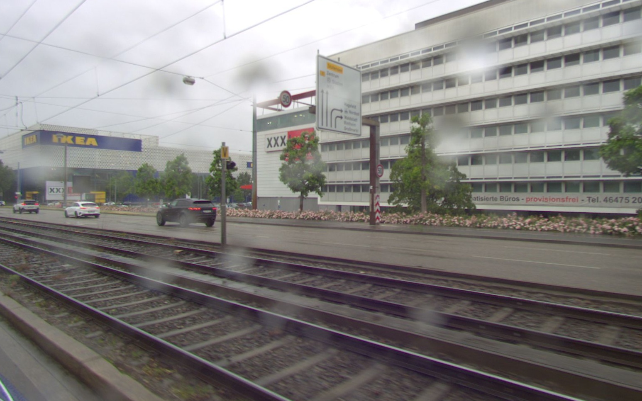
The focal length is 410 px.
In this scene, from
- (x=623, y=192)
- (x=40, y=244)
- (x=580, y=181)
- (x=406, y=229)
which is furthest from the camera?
(x=580, y=181)

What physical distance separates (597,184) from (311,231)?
118 ft

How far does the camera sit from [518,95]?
4804 centimetres

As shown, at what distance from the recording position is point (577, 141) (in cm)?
4384

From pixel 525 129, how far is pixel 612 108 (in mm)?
8684

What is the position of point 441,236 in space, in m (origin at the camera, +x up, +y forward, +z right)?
(-1.59, 18.92, 5.57)

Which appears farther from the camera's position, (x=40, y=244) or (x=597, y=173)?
(x=597, y=173)

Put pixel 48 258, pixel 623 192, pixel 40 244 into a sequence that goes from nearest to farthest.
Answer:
pixel 48 258, pixel 40 244, pixel 623 192

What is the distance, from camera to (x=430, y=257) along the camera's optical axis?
11.4m

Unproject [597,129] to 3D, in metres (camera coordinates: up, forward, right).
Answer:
(7.30, 42.53, 29.16)

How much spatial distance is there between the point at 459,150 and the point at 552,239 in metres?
39.2

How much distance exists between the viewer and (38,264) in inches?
456

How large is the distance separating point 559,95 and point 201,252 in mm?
45769

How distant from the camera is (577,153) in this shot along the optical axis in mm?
43920

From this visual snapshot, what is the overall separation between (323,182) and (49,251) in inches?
793

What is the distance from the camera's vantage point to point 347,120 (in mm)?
20965

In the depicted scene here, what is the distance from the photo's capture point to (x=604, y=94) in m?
42.0

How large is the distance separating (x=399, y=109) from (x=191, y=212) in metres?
43.0

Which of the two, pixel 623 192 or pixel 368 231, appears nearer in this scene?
pixel 368 231

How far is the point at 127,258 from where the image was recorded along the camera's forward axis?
12362 millimetres

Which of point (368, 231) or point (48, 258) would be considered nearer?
point (48, 258)

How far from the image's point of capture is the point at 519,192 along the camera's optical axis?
48.4 metres

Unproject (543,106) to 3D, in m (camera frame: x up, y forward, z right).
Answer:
(10.41, 46.13, 25.47)
